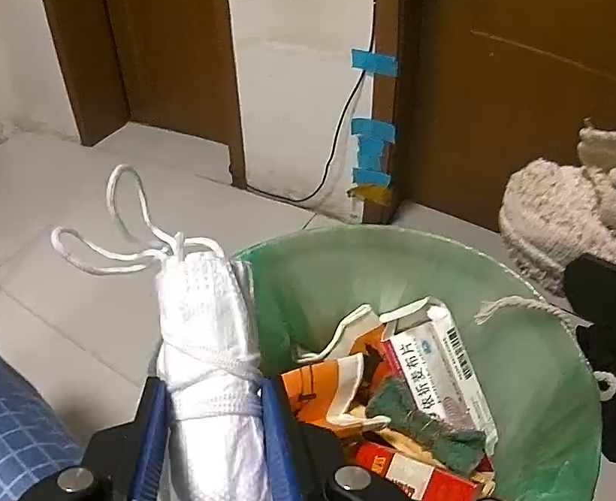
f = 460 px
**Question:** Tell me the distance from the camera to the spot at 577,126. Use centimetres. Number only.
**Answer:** 105.6

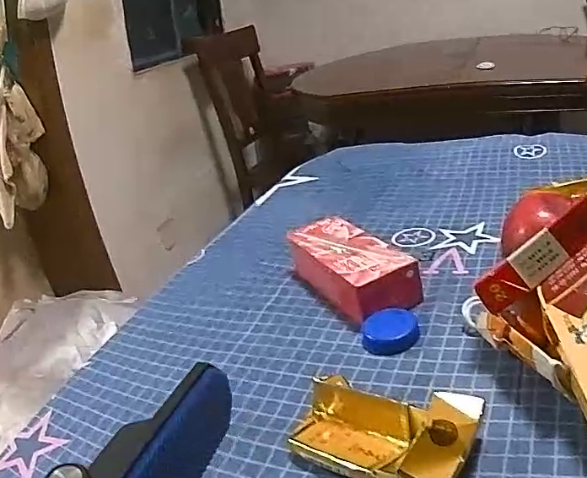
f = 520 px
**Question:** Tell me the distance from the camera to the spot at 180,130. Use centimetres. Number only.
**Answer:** 188.8

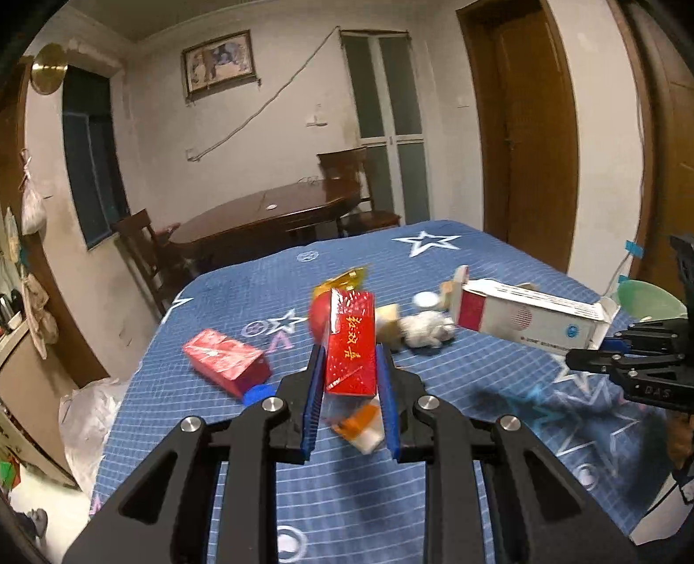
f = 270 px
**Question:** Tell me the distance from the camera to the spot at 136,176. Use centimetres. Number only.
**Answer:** 157.1

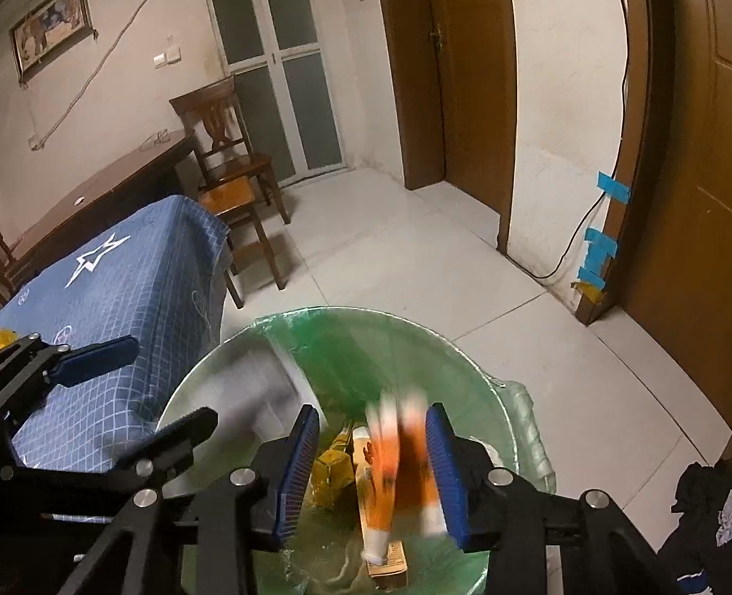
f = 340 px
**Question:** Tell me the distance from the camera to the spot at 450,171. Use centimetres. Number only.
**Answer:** 191.4

